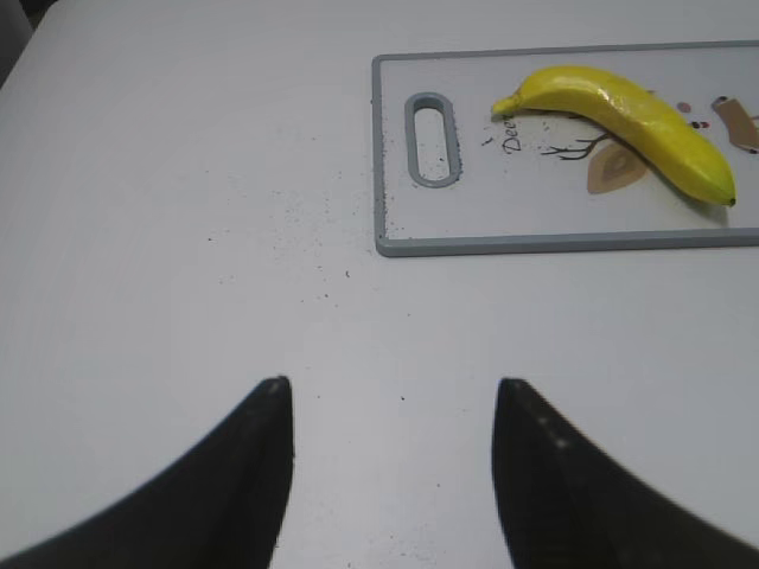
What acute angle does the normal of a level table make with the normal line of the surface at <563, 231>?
4 degrees.

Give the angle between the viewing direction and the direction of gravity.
35 degrees.

